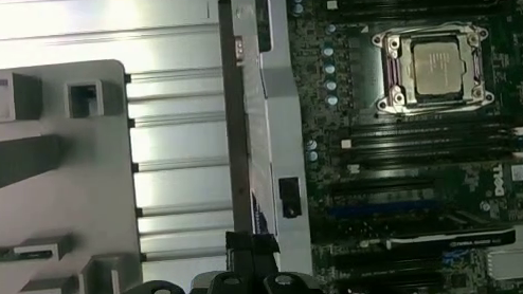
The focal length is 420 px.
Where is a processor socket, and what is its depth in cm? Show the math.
Pixel: (433, 74)
Opposite edges: (384, 73), (481, 65)
Apparent size = √((481 − 384)² + (73 − 65)²) = 97 px
Real size ≈ 8.5 cm
Depth = focal length × real size ÷ apparent size = 420 × 8.5 ÷ 97 = 36.8 cm
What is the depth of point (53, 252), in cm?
33.7
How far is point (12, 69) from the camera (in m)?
0.367
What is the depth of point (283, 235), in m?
0.203
